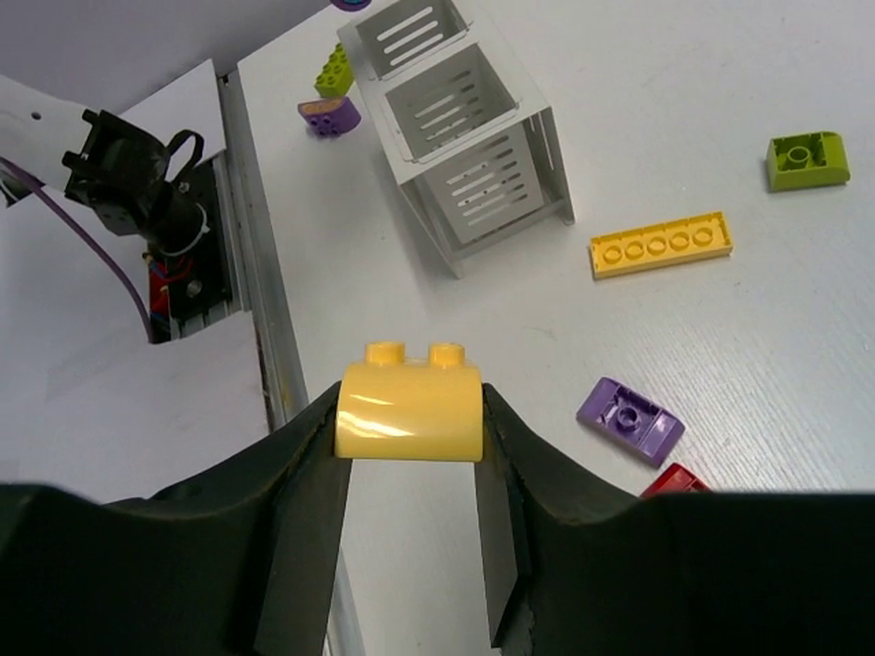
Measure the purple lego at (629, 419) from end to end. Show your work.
Real size ≈ 6.1 cm
Edges: (589, 395), (673, 446)
Size in the image = √((673 − 589)² + (446 − 395)²) = 98 px
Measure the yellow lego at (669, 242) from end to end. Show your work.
Real size ≈ 9.6 cm
Edges: (592, 257), (727, 232)
Size in the image = √((727 − 592)² + (257 − 232)²) = 137 px
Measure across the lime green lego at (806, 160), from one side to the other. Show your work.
Real size ≈ 3.9 cm
Edges: (804, 134), (810, 187)
Size in the image = √((810 − 804)² + (187 − 134)²) = 53 px
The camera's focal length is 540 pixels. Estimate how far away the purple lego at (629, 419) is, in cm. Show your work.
Distance = focal length × real size ÷ size in the image = 540 × 6.1 ÷ 98 = 33.6 cm
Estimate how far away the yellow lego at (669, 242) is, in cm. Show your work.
Distance = focal length × real size ÷ size in the image = 540 × 9.6 ÷ 137 = 37.8 cm
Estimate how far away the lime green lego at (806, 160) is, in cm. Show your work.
Distance = focal length × real size ÷ size in the image = 540 × 3.9 ÷ 53 = 39.7 cm
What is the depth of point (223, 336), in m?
0.523
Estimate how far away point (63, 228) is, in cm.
70.2
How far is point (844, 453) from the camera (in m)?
0.316
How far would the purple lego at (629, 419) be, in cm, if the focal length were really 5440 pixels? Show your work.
Distance = focal length × real size ÷ size in the image = 5440 × 6.1 ÷ 98 = 338.6 cm
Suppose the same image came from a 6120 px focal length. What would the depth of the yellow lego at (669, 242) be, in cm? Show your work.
Distance = focal length × real size ÷ size in the image = 6120 × 9.6 ÷ 137 = 428.8 cm
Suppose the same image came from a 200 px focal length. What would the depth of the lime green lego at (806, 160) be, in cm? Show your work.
Distance = focal length × real size ÷ size in the image = 200 × 3.9 ÷ 53 = 14.7 cm
